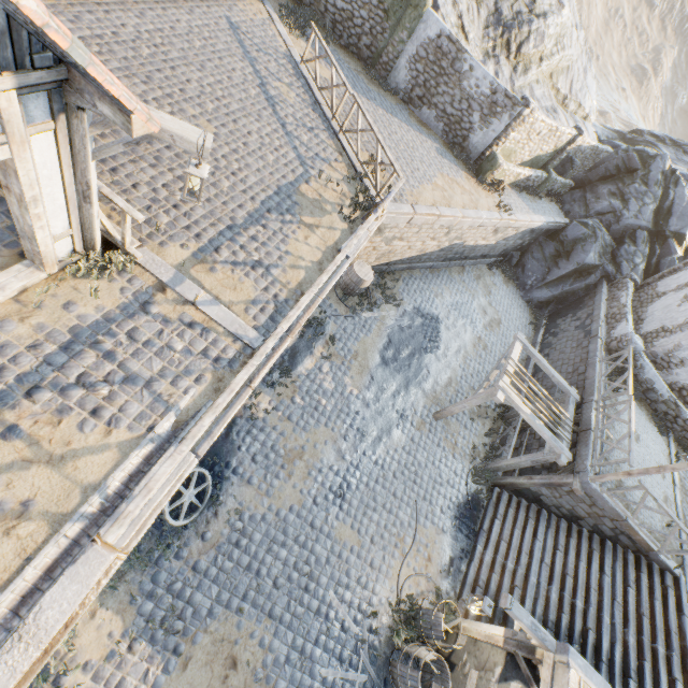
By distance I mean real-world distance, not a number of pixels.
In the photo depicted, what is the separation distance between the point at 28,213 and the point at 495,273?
67.6 ft

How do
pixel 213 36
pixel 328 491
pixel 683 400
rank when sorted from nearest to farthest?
pixel 328 491, pixel 213 36, pixel 683 400

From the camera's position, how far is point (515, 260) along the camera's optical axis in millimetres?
21344

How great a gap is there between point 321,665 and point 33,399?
800cm

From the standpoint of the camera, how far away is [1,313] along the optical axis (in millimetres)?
4914

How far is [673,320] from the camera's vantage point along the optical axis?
14398mm

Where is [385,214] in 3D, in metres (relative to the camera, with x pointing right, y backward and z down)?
(1.33, -11.07, -4.17)

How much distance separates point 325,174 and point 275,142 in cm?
163

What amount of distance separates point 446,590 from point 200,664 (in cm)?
664

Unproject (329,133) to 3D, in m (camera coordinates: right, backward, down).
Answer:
(-0.49, -11.60, -7.09)

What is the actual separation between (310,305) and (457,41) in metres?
14.2

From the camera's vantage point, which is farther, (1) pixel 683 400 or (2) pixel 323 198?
(1) pixel 683 400

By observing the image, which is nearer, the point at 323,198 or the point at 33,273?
the point at 33,273

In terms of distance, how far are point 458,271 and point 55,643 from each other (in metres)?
18.6

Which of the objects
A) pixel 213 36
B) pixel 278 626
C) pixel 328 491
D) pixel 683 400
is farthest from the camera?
pixel 683 400

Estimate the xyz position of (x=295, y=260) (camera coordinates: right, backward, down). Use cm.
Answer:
(-117, -820, -199)

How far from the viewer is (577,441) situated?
11492 millimetres

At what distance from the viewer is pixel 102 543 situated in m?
4.26

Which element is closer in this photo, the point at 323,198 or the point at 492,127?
the point at 323,198

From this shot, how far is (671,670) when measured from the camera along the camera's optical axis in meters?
8.62

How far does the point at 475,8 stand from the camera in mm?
17734

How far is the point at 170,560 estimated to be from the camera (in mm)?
7082

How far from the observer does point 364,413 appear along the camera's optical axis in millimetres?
11258
